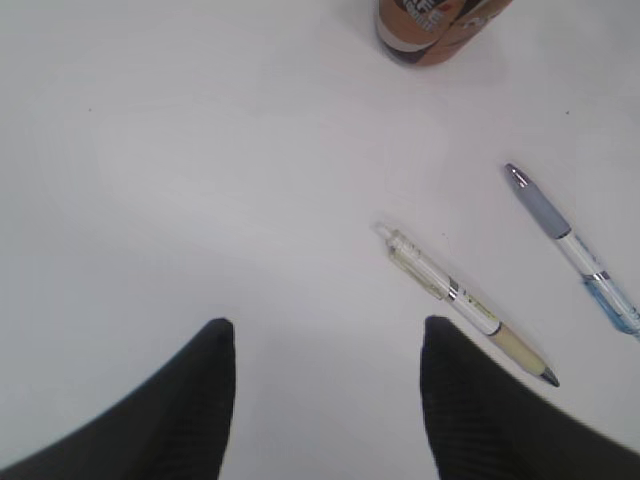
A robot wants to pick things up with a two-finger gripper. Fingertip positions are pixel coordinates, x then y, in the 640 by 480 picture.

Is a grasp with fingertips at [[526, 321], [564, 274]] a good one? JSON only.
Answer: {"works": false, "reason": "misses"}

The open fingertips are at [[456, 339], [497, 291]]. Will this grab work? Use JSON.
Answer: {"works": true}

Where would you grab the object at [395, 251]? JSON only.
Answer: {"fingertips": [[456, 335], [490, 290]]}

